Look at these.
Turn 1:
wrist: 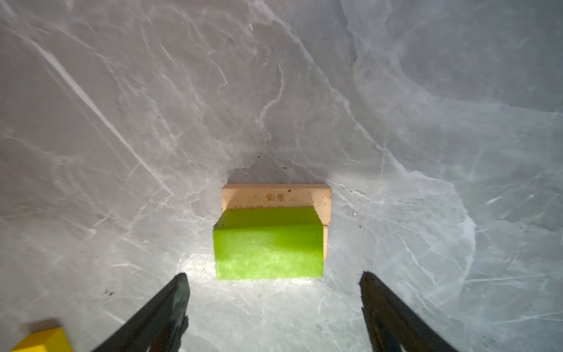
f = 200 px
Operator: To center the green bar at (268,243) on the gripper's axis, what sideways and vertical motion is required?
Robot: 0.2 cm left and 0.7 cm up
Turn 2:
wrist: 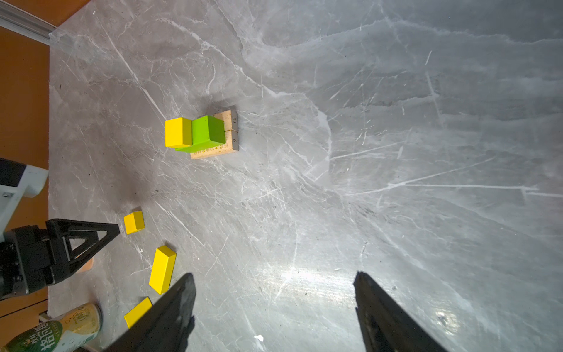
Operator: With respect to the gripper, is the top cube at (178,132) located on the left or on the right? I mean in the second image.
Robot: left
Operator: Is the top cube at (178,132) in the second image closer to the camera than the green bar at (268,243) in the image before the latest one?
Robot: no
